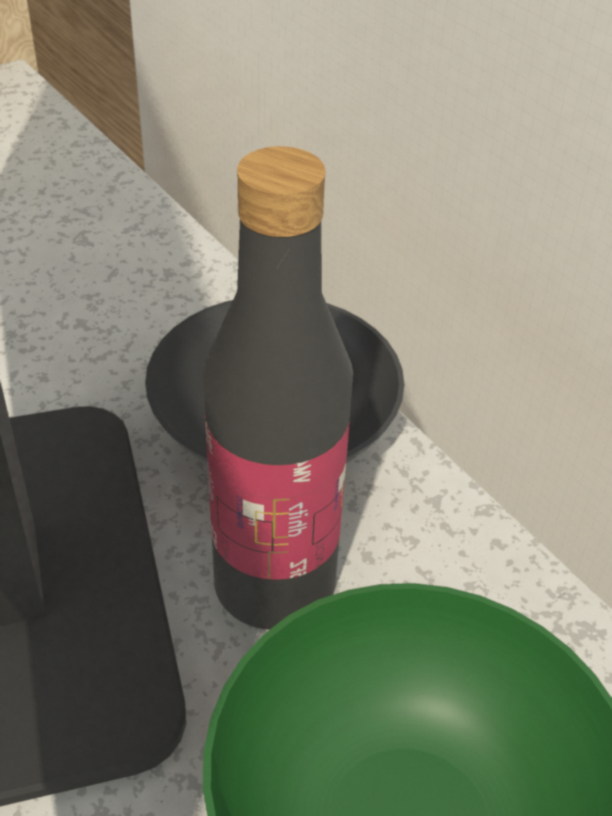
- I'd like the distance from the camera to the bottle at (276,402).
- About 0.402m
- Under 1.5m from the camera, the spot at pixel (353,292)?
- Yes
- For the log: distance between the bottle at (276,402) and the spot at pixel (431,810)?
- About 0.182m
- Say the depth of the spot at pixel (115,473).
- About 0.557m
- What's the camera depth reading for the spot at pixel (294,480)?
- About 0.430m
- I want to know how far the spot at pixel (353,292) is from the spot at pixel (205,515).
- About 0.323m
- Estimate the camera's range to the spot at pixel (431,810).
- About 0.439m
